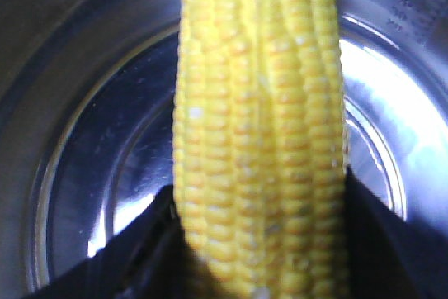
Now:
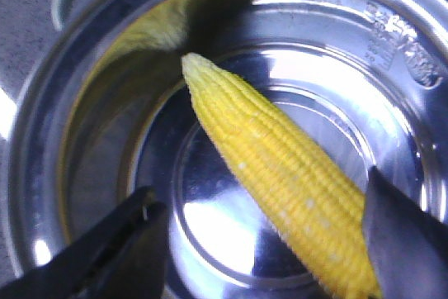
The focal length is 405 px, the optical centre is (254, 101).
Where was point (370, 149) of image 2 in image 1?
[391, 157]
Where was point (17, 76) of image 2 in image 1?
out of view
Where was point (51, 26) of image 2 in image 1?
out of view
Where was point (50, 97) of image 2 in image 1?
out of view
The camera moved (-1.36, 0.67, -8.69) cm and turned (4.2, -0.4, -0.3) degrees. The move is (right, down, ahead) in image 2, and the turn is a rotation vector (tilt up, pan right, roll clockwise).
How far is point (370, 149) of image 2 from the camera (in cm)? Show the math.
Same point in image 1: (391, 157)
Lens distortion: small
Corrected for the turn = (391, 157) rotated by (-4.2, 0.4, 0.3) degrees = (396, 189)
Parallax in y = 189 - 149 = 40 px
Pixels from centre = 189 - 101 = 88 px
Depth = (focal length * move down - pixels from centre * move ahead) / parallax = (405 * 0.67 - 88 * (-8.69)) / 40 = (271.35 - (-764.72)) / 40 = 1036.07 / 40 = 25.9 cm
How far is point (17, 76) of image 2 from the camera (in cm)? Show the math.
Same point in image 1: out of view, so can't triangulate
Estimated depth: about 36.8 cm
